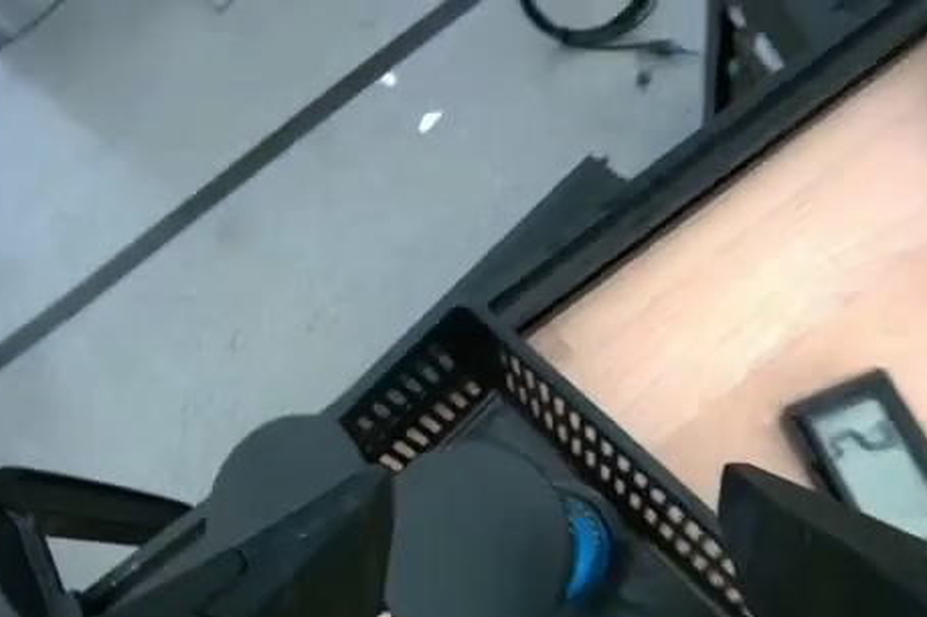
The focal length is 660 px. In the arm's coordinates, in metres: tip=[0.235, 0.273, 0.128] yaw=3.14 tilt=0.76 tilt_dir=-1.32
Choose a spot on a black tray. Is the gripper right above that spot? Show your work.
Black tray: pixel (468, 387)
Where the gripper would land: (605, 554)
Gap right in the image ≈ -0.048 m
Gap up in the image ≈ 0.063 m
Image right, in the arm's axes = (cos(yaw), sin(yaw)) = (cos(3.14), sin(3.14)) = (-1.000, 0.002)
Image up, in the arm's axes = (-sin(yaw), cos(yaw)) = (-0.002, -1.000)
Move = gap right × image right + gap up × image up = -0.048 × (-1.000, 0.002) + 0.063 × (-0.002, -1.000) = (0.048, -0.063) m
Goal = tip + move = (0.235, 0.273) + (0.048, -0.063) = (0.283, 0.210) m
Distance to move = √(0.048² + (-0.063)²) = 0.079 m
Lined up (within 0.02 m)? 0.079 ≥ 0.02, so no
